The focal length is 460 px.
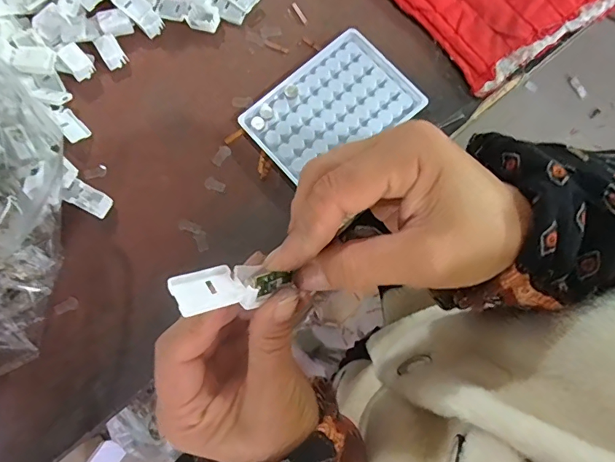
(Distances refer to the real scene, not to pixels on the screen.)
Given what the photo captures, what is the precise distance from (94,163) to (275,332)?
251mm

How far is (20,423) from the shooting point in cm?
33.6

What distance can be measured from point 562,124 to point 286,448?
1.226m

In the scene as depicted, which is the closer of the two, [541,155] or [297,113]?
[541,155]

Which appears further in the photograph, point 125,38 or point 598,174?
point 125,38

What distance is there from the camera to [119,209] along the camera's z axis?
36.5cm

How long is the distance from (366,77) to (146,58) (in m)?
0.190

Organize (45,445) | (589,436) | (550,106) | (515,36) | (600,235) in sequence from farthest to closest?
(550,106)
(515,36)
(45,445)
(600,235)
(589,436)

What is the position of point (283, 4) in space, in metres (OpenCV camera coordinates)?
(-0.021, -0.200, 0.409)

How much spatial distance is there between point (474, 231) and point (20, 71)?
37.4 centimetres

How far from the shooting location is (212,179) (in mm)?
374

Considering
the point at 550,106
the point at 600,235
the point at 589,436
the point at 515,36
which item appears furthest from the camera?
the point at 550,106

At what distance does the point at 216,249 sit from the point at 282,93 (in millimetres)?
139

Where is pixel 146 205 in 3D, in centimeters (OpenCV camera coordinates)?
(-12.8, -2.0, 36.7)

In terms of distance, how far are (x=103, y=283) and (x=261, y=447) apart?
0.657ft

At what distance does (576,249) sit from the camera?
0.690 feet

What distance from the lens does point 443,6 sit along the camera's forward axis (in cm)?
39.8

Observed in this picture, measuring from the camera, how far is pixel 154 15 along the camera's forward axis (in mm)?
395

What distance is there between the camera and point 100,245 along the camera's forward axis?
1.175ft

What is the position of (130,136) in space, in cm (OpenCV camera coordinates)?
(-14.7, -7.8, 38.3)

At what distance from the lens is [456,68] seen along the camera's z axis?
15.42 inches

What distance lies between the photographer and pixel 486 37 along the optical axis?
394 mm

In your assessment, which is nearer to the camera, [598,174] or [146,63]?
[598,174]
